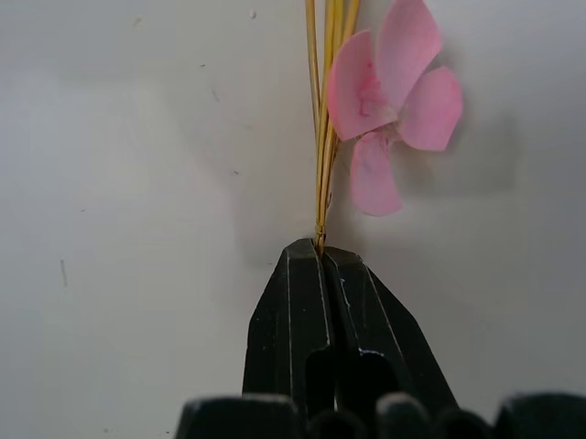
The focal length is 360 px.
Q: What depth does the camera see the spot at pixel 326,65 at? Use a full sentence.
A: The estimated depth of the spot at pixel 326,65 from the camera is 91 mm.
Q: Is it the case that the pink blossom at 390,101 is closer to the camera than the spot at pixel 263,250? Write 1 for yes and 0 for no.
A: 1
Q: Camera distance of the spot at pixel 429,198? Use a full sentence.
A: The distance between the camera and the spot at pixel 429,198 comes out to 108 mm.
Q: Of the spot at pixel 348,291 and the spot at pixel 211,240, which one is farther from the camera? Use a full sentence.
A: Seen from the camera, of the spot at pixel 211,240 and the spot at pixel 348,291 the further one is the spot at pixel 211,240.
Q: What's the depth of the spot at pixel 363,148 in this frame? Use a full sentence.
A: The spot at pixel 363,148 lies at roughly 99 mm from the camera.
